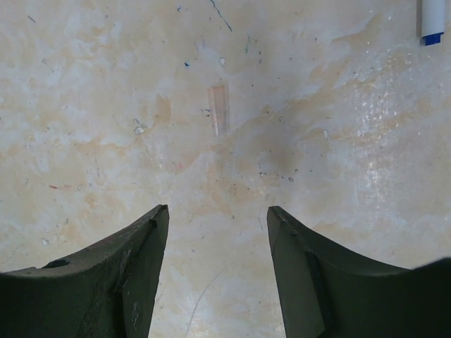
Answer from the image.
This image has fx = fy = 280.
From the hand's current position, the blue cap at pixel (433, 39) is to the right.
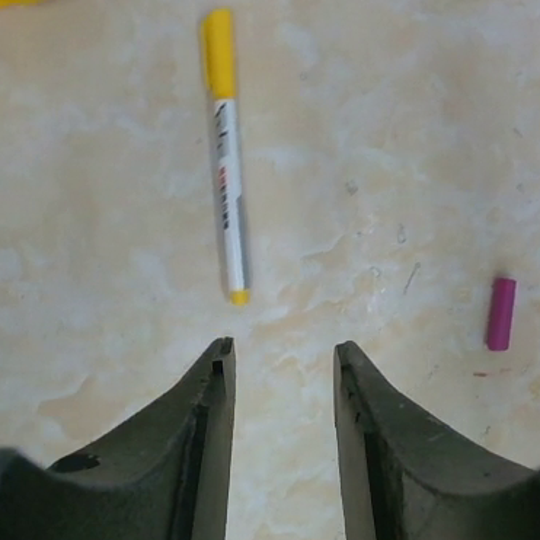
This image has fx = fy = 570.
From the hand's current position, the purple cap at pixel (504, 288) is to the right.
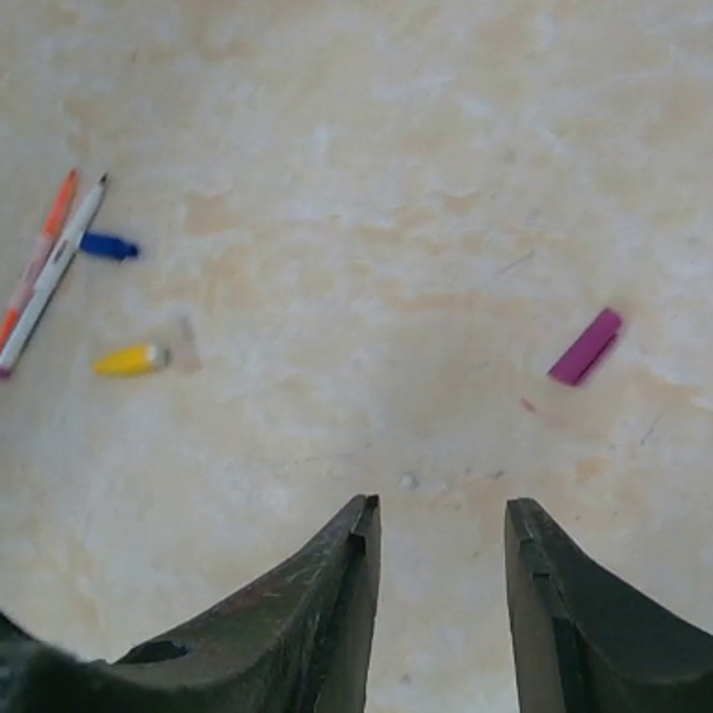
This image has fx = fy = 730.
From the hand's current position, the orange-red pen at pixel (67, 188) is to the left.
